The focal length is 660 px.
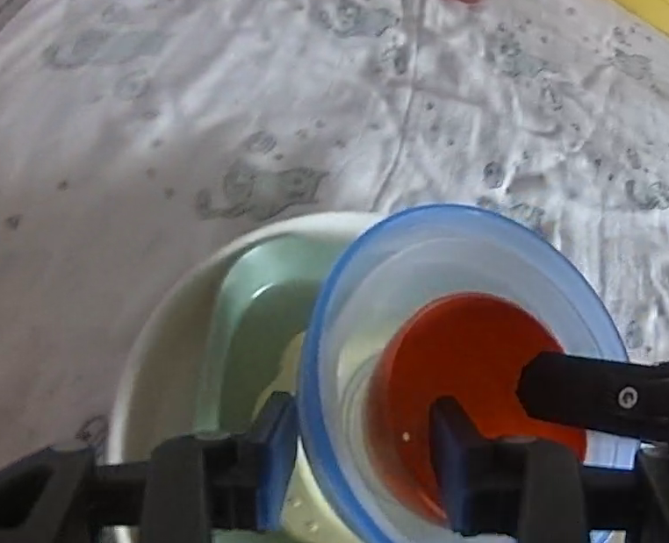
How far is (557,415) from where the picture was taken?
123 millimetres

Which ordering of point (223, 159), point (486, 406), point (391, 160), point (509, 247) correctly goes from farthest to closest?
point (391, 160), point (223, 159), point (509, 247), point (486, 406)

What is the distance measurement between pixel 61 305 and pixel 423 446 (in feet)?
0.427

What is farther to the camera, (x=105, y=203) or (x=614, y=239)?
(x=614, y=239)

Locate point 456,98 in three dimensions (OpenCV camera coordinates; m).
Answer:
(0.062, -0.088, 0.319)

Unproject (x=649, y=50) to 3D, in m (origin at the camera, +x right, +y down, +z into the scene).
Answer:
(0.241, -0.169, 0.439)

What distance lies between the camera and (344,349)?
156 mm

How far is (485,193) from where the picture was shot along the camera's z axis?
0.296 m

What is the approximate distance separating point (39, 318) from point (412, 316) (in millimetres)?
122

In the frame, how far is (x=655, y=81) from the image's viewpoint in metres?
0.422

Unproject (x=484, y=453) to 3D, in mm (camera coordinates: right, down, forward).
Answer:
(25, 31, 105)

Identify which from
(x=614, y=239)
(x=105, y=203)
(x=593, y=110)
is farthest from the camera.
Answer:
(x=593, y=110)

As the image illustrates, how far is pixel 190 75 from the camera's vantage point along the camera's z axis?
10.54 inches

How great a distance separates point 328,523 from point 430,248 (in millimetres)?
86

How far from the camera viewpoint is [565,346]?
0.172m

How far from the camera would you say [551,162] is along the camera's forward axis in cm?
32.2

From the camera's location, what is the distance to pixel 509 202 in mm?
300

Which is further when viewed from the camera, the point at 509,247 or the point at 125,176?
the point at 125,176

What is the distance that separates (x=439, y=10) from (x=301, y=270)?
0.684ft

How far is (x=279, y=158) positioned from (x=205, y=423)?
0.119 m

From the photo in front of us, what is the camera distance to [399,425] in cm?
14.6

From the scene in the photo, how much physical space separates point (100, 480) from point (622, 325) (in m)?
0.260

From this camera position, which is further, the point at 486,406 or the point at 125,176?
the point at 125,176
